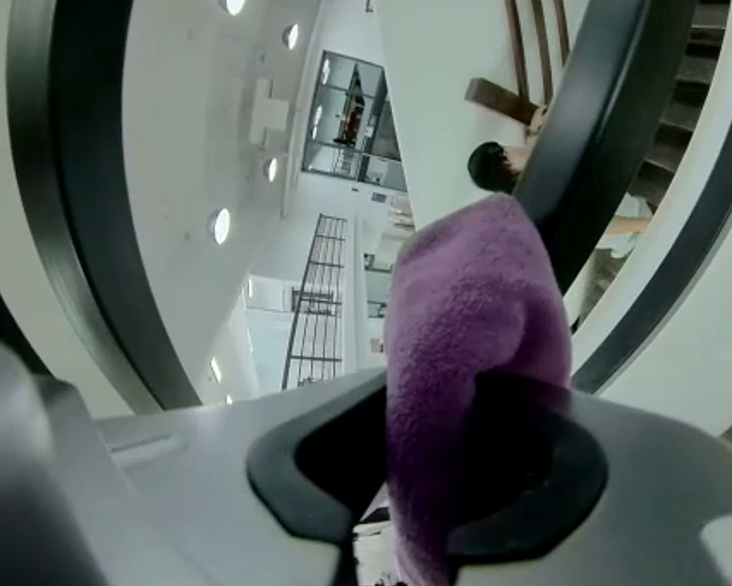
Q1. Are the camera and the spot at pixel (306, 146) separated by more than 10 ft?
A) No
B) Yes
A1. B)

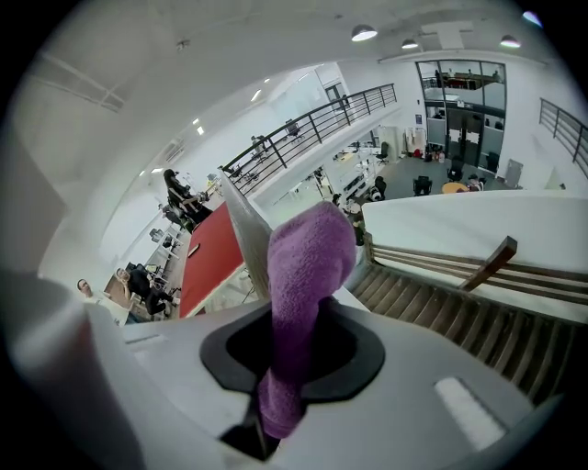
Q2. Are the camera and the spot at pixel (416, 297) separated by more than 3.8 ft?
A) Yes
B) No
A2. A)

